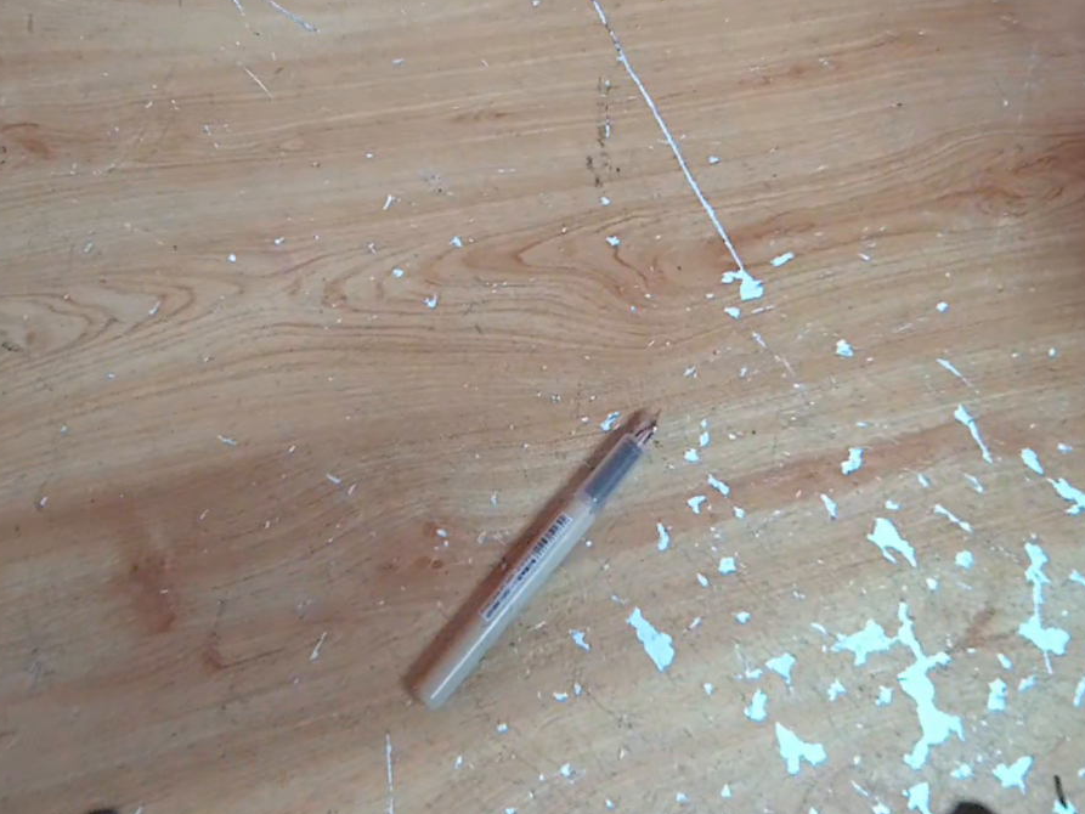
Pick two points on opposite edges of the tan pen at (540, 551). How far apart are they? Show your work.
Physical size ≈ 12.2 cm
Opposite edges: (420, 698), (650, 419)
Size in pixels = √((650 - 420)² + (698 - 419)²) = 362 px
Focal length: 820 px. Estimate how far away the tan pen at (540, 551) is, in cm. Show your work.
Depth = focal length × physical size / size in pixels = 820 × 12.2 / 362 = 27.6 cm
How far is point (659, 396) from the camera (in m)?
0.31
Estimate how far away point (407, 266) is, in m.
0.33
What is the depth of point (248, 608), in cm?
27.0
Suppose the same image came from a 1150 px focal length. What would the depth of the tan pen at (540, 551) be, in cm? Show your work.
Depth = focal length × physical size / size in pixels = 1150 × 12.2 / 362 = 38.8 cm
